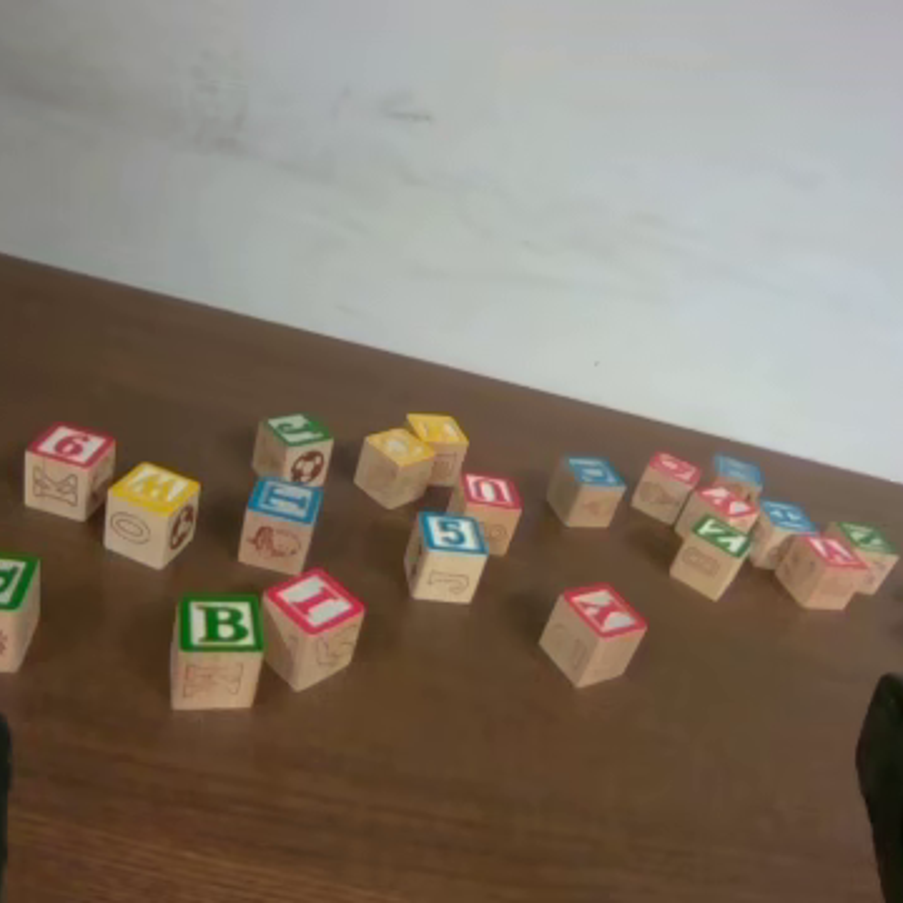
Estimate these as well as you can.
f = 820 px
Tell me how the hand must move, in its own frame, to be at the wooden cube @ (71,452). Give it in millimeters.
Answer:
left by 152; down by 88; forward by 257
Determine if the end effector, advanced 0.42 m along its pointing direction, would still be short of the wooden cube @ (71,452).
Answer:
nope
